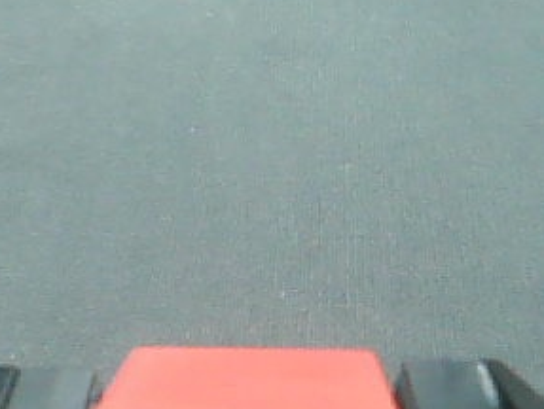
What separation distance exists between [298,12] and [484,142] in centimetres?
25.3

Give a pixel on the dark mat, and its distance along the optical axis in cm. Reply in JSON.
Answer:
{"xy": [237, 127], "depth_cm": 63.6}

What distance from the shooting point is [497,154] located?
593 millimetres

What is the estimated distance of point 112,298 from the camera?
0.490 meters

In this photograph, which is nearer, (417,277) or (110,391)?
(110,391)

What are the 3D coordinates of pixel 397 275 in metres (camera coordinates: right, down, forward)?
(0.066, 0.037, 0.497)

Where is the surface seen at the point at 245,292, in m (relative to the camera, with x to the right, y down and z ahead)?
(-0.014, 0.046, 0.490)

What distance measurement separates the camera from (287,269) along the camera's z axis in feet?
1.658

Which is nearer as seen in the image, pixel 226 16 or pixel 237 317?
pixel 237 317

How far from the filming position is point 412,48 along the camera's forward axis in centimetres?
72.4

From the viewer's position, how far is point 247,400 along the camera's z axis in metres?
0.102

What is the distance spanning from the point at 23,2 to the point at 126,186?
340 mm

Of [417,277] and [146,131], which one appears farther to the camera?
[146,131]

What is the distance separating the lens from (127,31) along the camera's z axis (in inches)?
30.68

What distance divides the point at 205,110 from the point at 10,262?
0.196 m

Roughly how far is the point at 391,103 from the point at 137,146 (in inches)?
7.06

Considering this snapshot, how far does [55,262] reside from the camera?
20.41 inches

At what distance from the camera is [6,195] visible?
577 millimetres
